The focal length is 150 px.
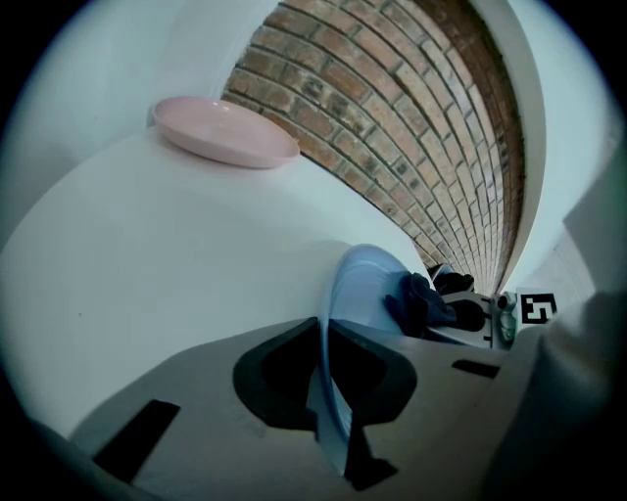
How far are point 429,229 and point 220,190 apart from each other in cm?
76.2

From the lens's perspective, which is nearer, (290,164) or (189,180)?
(189,180)

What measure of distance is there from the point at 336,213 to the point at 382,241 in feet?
0.493

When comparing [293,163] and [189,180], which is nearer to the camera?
[189,180]

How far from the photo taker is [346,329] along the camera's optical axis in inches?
3.42

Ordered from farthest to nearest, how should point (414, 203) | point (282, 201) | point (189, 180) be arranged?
1. point (414, 203)
2. point (282, 201)
3. point (189, 180)

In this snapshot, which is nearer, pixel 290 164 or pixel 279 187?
pixel 279 187

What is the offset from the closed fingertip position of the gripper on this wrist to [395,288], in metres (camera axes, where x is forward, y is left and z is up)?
(0.072, -0.098, 0.001)

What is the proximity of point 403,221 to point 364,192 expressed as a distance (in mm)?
230

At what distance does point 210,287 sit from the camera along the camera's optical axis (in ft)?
0.274

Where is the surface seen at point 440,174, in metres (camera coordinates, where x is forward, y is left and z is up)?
(0.384, -0.421, 0.255)

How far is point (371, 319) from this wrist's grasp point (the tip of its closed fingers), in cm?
6.6

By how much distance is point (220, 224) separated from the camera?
11.1 centimetres

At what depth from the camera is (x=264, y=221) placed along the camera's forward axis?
144 mm

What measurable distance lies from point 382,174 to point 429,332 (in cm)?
42.1

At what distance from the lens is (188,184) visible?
0.352 ft

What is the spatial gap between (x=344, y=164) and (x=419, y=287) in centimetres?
36.0

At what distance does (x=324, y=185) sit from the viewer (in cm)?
30.9

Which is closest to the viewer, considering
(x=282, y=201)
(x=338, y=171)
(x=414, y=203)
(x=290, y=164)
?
(x=282, y=201)

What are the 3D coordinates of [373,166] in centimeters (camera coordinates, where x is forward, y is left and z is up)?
(38.0, -16.5, 24.0)

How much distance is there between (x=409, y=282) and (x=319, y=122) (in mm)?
387

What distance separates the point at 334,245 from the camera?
0.198m

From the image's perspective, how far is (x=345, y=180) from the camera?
1.353 ft

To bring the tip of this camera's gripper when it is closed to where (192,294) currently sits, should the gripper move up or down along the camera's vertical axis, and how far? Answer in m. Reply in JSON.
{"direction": "up", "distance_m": 0.025}

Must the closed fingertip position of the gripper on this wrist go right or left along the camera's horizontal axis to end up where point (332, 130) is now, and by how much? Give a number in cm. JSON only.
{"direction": "right", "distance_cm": 3.1}

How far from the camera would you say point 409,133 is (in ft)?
0.985

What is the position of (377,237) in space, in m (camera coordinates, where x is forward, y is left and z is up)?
(0.330, -0.142, 0.028)
